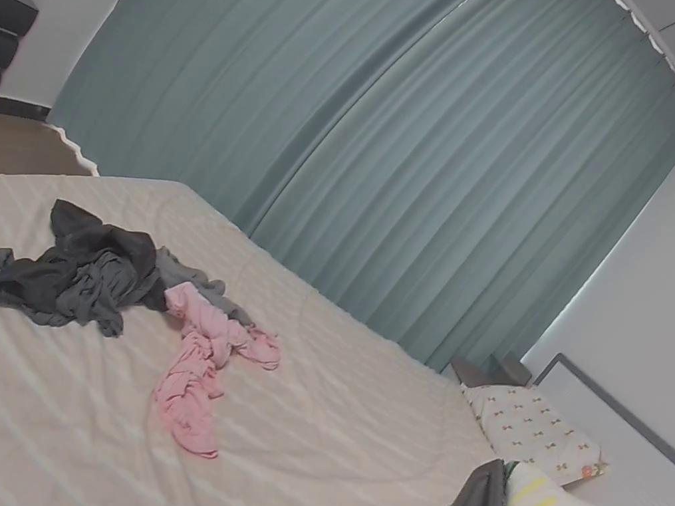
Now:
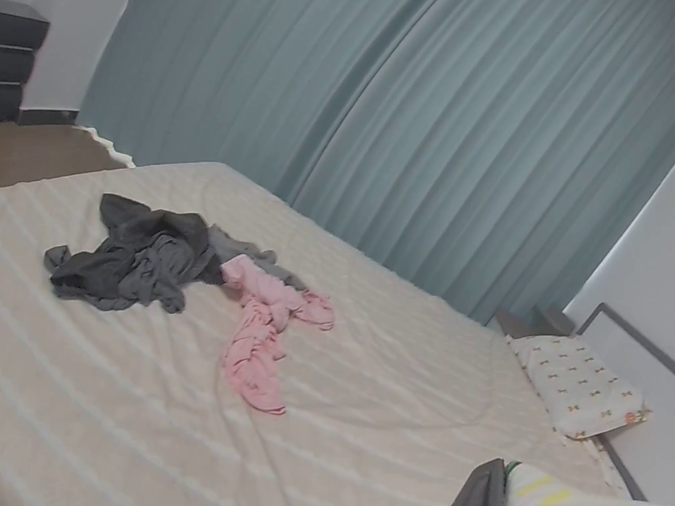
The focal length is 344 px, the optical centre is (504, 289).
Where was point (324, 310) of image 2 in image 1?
[269, 348]
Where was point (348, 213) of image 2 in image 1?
[308, 246]
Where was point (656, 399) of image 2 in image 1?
[614, 453]
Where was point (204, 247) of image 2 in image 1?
[149, 269]
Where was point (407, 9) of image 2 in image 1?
[385, 50]
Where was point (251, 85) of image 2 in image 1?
[222, 107]
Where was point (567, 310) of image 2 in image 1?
[524, 360]
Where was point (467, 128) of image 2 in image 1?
[433, 172]
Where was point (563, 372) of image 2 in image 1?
[518, 423]
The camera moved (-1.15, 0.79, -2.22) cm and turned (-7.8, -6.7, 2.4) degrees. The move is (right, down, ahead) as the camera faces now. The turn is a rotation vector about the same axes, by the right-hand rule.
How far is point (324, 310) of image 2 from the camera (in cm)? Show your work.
Same point in image 1: (269, 348)
Lens distortion: too large to triangulate
Depth ≈ 86.2 cm
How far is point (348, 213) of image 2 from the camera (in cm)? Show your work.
Same point in image 1: (308, 246)
Lens distortion: too large to triangulate
Depth ≈ 167.3 cm
